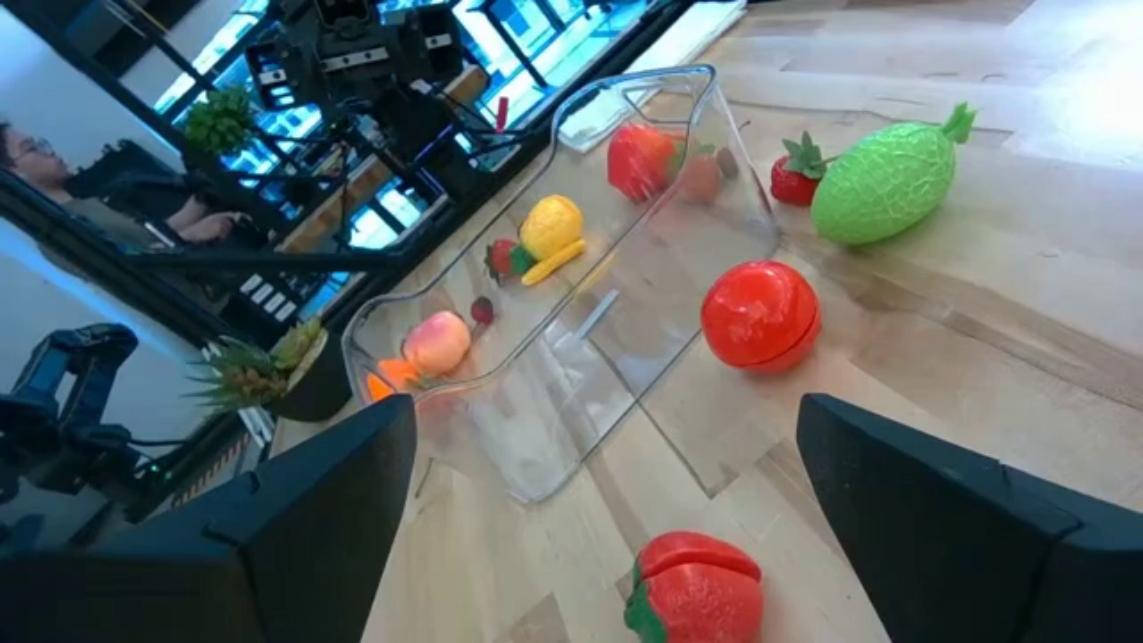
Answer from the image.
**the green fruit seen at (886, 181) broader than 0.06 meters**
no

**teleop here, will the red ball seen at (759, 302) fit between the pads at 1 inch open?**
no

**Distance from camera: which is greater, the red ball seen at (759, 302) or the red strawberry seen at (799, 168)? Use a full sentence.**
Measured from the camera, the farther of the red ball seen at (759, 302) and the red strawberry seen at (799, 168) is the red strawberry.

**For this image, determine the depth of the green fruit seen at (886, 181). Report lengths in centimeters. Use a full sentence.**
The green fruit seen at (886, 181) sits 26 centimeters from the camera.

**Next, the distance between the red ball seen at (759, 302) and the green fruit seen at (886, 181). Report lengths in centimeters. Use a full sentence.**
From the red ball seen at (759, 302) to the green fruit seen at (886, 181) it is 8 centimeters.

